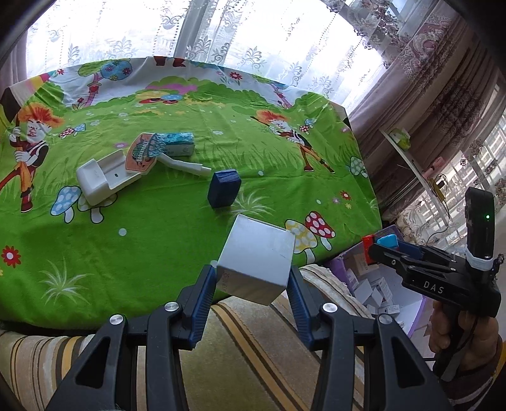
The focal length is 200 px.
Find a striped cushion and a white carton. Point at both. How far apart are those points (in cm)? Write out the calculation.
Striped cushion: at (246, 347), depth ≈ 12.3 cm
White carton: at (257, 259), depth ≈ 10.7 cm
Difference in the image plane ≈ 7.4 cm
Depth difference = 12.3 - 10.7 = 1.6 cm
Distance = sqrt(difference in the image plane^2 + depth difference^2) = sqrt(7.4^2 + 1.6^2) = 7.6 cm
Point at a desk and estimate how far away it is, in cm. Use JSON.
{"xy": [151, 253], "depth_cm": 19.1}
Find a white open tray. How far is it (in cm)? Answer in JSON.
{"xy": [104, 180], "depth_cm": 18.4}
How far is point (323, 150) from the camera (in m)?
0.48
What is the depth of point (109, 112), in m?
0.29
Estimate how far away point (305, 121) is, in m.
0.53
